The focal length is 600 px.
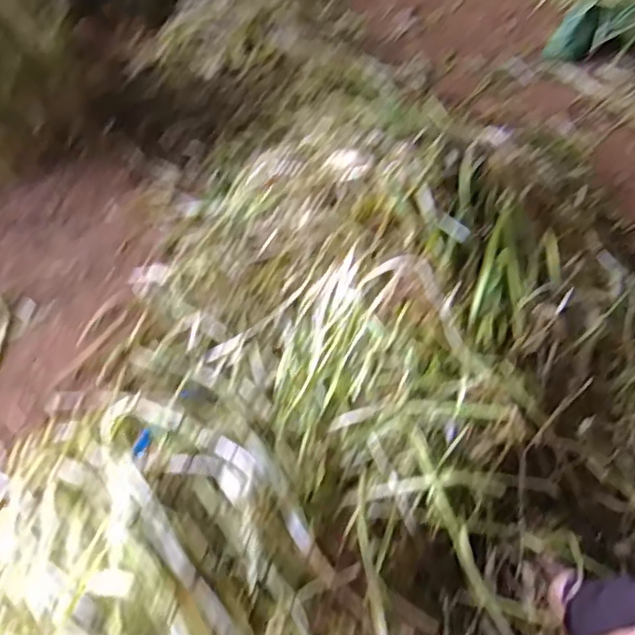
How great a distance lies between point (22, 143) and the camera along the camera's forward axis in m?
1.375

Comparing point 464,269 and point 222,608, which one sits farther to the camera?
point 464,269

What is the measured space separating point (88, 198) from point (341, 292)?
715 mm

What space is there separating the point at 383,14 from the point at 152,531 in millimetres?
1683

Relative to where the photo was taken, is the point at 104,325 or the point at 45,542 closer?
the point at 45,542

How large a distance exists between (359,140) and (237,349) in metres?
0.393

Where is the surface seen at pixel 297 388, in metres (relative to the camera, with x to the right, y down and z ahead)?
(-0.025, 0.103, 0.925)

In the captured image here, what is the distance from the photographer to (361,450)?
0.813 meters

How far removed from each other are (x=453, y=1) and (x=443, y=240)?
5.388 ft

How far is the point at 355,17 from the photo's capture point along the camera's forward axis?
1857mm

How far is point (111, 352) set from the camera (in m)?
1.081

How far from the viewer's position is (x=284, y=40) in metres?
1.700

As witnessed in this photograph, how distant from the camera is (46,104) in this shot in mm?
1365

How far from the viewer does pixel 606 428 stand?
785 mm

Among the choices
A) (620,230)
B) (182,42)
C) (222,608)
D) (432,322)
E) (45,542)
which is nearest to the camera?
(222,608)

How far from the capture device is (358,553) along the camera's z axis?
0.705 m

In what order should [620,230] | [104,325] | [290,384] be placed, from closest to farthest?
[290,384], [104,325], [620,230]

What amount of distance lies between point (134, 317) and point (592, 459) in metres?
0.787

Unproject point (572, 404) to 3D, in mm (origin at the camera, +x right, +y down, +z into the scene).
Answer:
(364, 123, 824)

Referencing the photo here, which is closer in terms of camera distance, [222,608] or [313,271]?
[222,608]

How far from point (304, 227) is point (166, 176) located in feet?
1.853

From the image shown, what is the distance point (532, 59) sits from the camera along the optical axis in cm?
164.9

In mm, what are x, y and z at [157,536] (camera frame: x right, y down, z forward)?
(-160, 225, 684)
